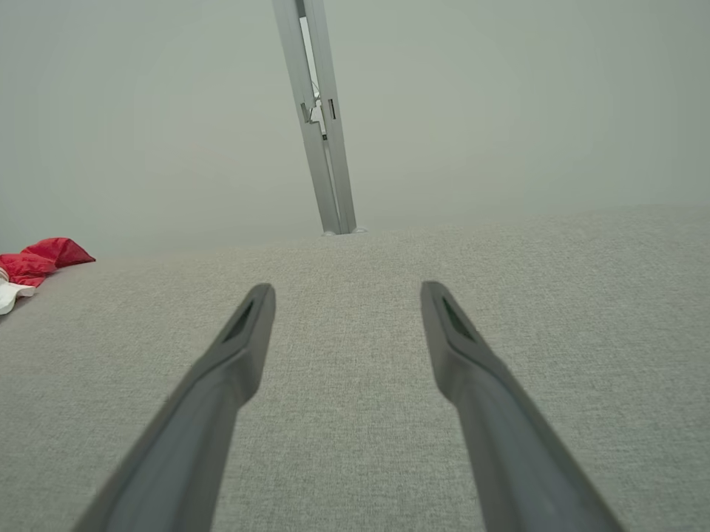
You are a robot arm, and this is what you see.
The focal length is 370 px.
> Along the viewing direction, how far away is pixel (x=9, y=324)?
Roughly 395 mm.
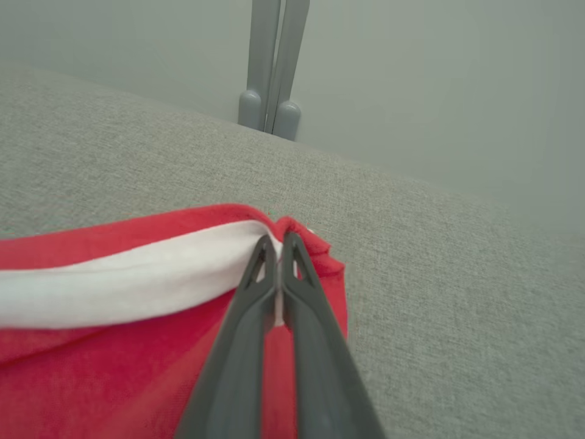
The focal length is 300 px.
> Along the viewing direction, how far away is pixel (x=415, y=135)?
Roughly 492 mm.
